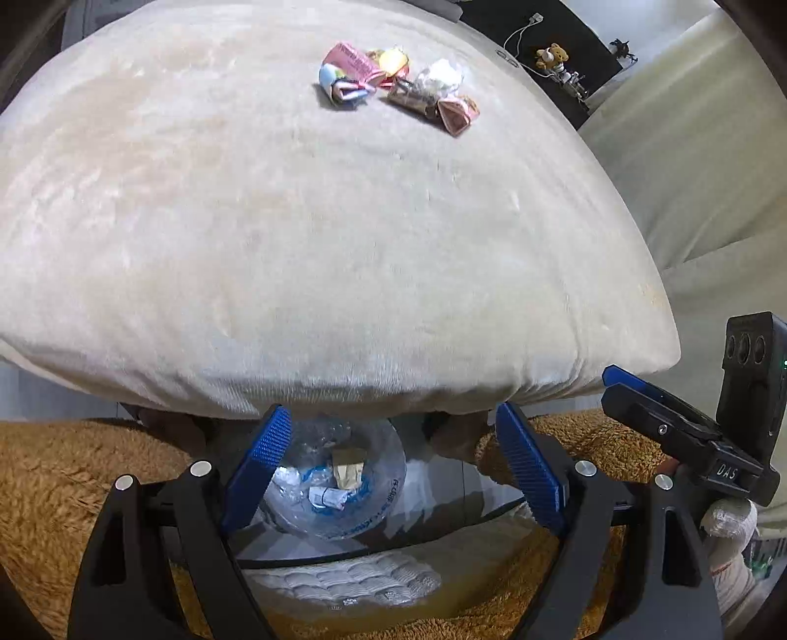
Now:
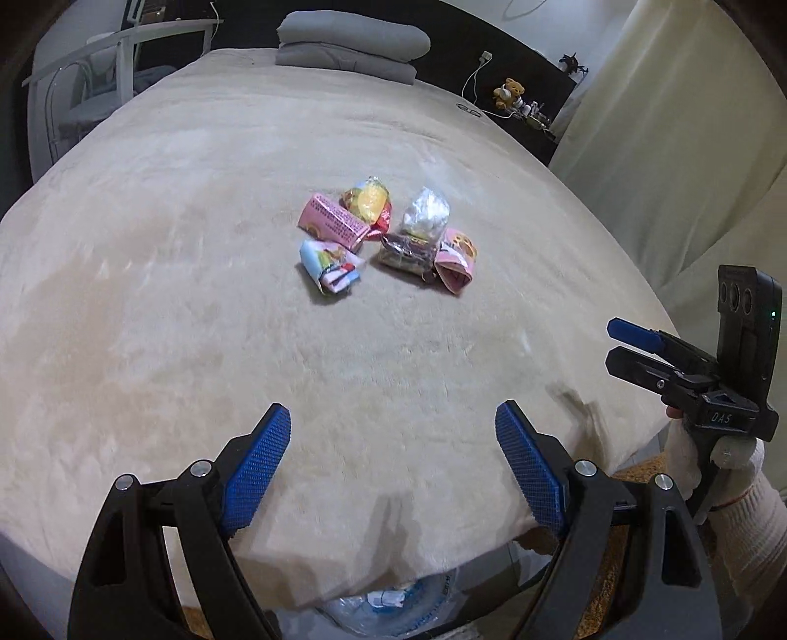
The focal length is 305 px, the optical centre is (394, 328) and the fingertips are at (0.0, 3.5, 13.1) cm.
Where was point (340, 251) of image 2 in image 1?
[355, 76]
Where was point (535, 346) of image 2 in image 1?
[525, 210]
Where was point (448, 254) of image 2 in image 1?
[451, 99]
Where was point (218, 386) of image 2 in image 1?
[214, 141]
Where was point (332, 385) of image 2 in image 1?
[320, 160]
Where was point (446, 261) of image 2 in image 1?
[449, 101]
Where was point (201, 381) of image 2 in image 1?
[200, 136]
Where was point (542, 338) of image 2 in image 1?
[534, 208]
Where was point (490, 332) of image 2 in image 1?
[482, 173]
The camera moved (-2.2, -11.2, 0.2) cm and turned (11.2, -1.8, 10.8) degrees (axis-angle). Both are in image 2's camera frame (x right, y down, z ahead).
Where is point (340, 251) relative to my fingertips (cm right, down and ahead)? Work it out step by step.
Same point in image 1: (355, 76)
Lens distortion: too large to triangulate
Depth by eye ~ 24.6 cm
Right of the camera ~ -4.5 cm
Down from the camera ~ -6.4 cm
From the fingertips = (right, down, depth) - fingertips = (-4.5, -6.4, 24.6) - (0.0, 3.5, 13.1) = (-4.5, -9.9, 11.5) cm
Would the fingertips close on that exact spot? no
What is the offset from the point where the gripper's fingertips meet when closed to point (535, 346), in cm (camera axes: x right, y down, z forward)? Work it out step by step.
Same point in image 1: (525, 210)
Lens distortion: too large to triangulate
Depth by eye ~ 30.1 cm
Right of the camera ~ 15.1 cm
Down from the camera ~ 2.0 cm
From the fingertips = (right, down, depth) - fingertips = (15.1, 2.0, 30.1) - (0.0, 3.5, 13.1) = (15.1, -1.5, 17.0) cm
Would the fingertips close on that exact spot? no
